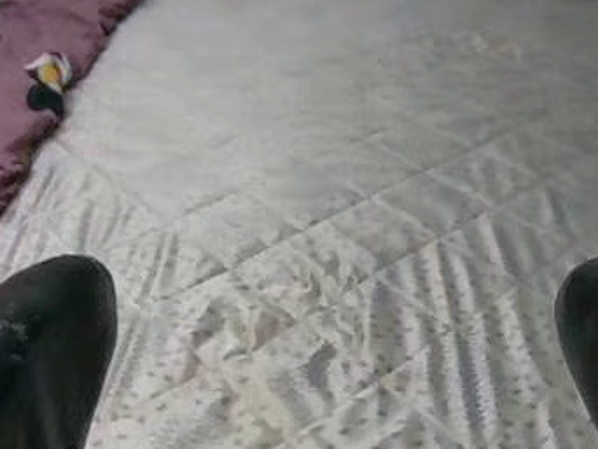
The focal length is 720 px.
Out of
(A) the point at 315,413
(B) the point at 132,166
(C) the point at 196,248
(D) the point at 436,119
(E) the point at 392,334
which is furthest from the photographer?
(D) the point at 436,119

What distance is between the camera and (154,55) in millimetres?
1039

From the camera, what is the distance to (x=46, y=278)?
8.6 centimetres

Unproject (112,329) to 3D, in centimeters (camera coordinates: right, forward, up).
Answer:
(-2.8, 10.5, -1.6)

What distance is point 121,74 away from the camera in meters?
0.98

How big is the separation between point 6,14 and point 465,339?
841mm

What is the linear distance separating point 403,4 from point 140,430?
96.0cm

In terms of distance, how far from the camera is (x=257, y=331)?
0.60m

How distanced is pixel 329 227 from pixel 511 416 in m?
0.27

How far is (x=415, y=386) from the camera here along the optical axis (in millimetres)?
556

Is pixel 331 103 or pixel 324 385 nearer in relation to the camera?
pixel 324 385

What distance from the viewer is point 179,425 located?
51.8 centimetres

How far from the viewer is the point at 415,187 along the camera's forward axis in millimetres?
786

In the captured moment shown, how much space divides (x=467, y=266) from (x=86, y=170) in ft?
1.39

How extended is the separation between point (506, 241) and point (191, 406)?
36.0 centimetres

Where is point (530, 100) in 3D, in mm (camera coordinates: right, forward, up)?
(315, 971, 168)

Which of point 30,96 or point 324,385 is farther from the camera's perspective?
point 30,96

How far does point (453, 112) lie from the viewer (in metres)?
0.93

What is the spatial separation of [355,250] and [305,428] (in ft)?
0.72

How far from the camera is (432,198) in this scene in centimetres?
77.1

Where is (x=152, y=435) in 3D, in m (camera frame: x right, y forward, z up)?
(-0.106, 0.510, -0.154)

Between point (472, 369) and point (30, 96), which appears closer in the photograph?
point (472, 369)

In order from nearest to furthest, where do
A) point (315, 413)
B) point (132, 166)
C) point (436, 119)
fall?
1. point (315, 413)
2. point (132, 166)
3. point (436, 119)
